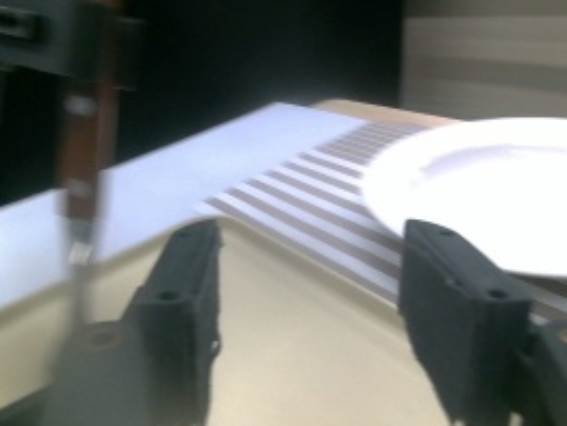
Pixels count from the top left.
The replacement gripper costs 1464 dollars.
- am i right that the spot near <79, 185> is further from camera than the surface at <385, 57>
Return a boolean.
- false
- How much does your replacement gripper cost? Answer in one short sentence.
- The replacement gripper costs 1464 dollars.
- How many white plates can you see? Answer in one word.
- One
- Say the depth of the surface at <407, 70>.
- 164 centimeters
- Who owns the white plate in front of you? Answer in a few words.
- Can't tell from the photo.
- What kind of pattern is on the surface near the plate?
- The plate is on a surface with grey and white stripes.
